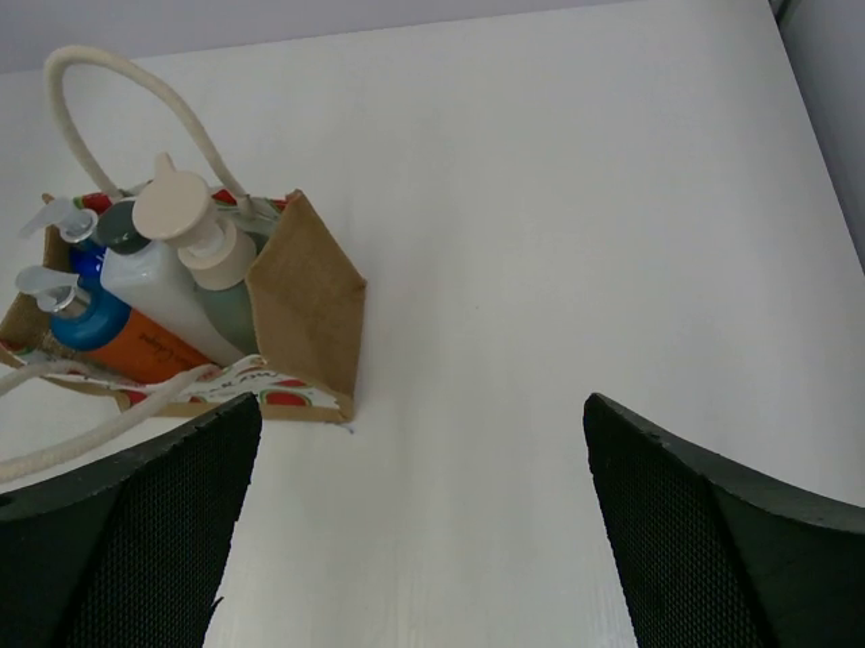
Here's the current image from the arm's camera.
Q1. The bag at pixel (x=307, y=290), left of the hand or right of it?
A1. left

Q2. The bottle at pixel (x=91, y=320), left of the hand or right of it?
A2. left

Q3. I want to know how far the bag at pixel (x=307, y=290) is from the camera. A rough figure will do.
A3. 0.41 m

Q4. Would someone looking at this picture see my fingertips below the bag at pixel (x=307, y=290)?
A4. yes

